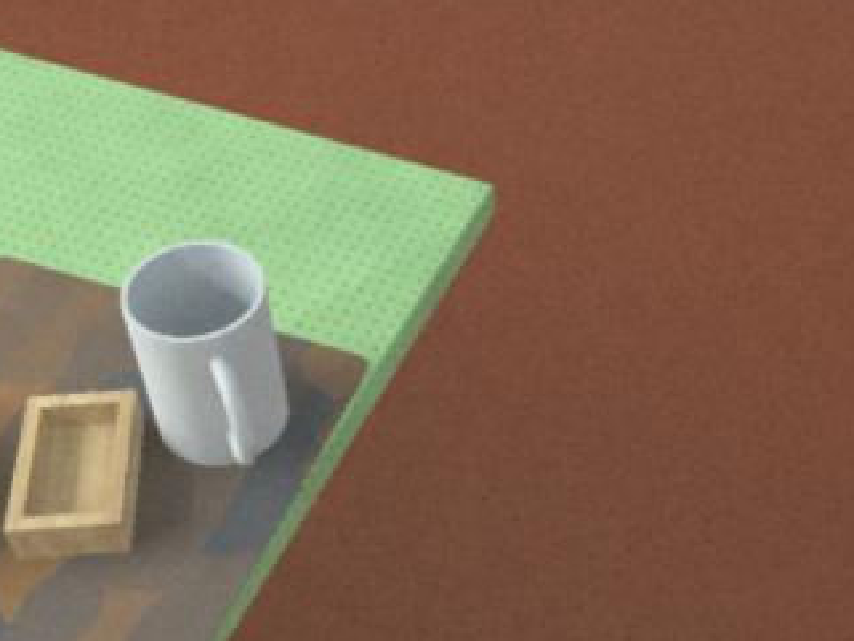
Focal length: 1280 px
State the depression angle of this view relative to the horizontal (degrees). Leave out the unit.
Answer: 46
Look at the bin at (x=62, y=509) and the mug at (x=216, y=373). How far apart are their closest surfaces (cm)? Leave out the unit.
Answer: 0.9
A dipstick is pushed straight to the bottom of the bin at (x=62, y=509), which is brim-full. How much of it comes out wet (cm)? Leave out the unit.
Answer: 1.9
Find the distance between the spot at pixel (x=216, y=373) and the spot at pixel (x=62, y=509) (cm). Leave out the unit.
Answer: 13.1
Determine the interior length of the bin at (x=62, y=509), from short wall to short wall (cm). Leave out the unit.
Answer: 7.9
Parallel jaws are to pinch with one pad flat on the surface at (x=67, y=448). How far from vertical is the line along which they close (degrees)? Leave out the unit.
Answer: 0
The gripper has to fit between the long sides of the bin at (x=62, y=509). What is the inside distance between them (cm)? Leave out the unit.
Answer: 4.5
